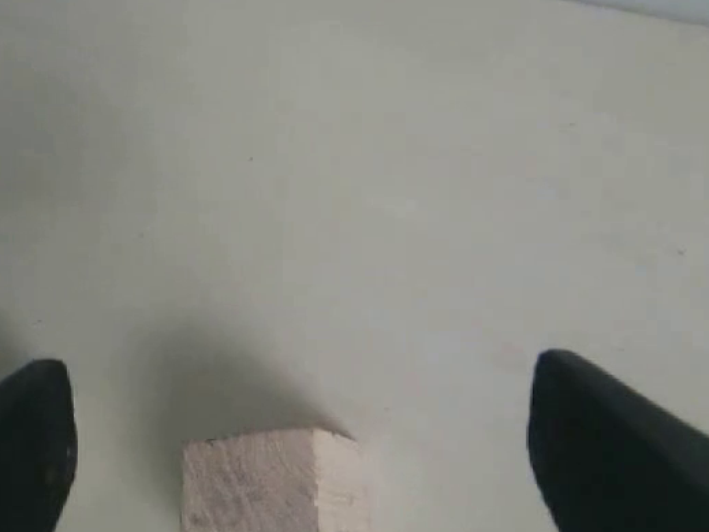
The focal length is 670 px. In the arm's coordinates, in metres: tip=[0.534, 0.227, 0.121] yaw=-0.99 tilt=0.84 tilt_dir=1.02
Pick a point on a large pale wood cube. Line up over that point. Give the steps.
Large pale wood cube: at (276, 502)
Going straight down, the gripper lands at: (464, 454)
Gap right in the image ≈ -0.052 m
Gap up in the image ≈ -0.017 m
Image right, in the arm's axes = (cos(yaw), sin(yaw)) = (cos(-0.99), sin(-0.99)) = (0.549, -0.836)
Image up, in the arm's axes = (-sin(yaw), cos(yaw)) = (0.836, 0.549)
Move = gap right × image right + gap up × image up = -0.052 × (0.549, -0.836) + (-0.017) × (0.836, 0.549) = (-0.043, 0.034) m
Target = tip + move = (0.534, 0.227) + (-0.043, 0.034) = (0.491, 0.261) m
Length of the move = √((-0.043)² + 0.034²) = 0.055 m
Lined up before moving (within 0.02 m)? 0.055 ≥ 0.02, so no
